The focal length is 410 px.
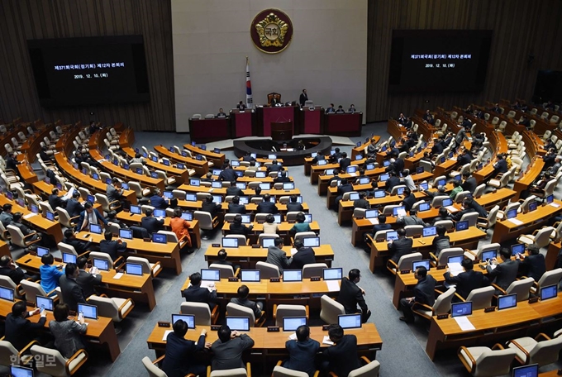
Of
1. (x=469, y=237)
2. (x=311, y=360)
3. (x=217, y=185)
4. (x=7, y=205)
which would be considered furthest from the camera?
(x=217, y=185)

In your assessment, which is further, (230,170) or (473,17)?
(473,17)

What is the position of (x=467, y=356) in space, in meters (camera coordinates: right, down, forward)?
(2.46, 2.22, 5.37)

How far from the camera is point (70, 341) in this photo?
18.0 feet

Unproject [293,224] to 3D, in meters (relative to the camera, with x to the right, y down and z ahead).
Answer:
(0.28, 0.79, 8.94)

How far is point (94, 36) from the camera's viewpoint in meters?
18.9

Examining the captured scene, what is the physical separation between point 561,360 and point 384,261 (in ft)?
10.6

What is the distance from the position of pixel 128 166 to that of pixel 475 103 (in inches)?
730

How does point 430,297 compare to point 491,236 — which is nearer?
point 430,297

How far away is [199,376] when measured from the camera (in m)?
5.20

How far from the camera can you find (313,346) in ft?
16.4

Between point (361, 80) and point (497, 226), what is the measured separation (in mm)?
13380

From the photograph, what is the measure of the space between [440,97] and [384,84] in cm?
341

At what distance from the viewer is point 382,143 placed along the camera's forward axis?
16.7 meters

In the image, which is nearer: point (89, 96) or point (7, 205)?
point (7, 205)

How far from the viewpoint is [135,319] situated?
696 centimetres

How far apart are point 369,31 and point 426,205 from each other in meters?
13.5

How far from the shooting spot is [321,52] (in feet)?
65.3

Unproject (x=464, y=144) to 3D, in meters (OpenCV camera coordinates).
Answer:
(6.48, -1.56, 14.41)

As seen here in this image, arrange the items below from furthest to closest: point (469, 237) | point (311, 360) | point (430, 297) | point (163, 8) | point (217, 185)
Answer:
point (163, 8)
point (217, 185)
point (469, 237)
point (430, 297)
point (311, 360)

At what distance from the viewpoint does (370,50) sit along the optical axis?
20562 millimetres

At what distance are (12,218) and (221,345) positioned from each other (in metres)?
6.79

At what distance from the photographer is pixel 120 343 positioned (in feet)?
21.0
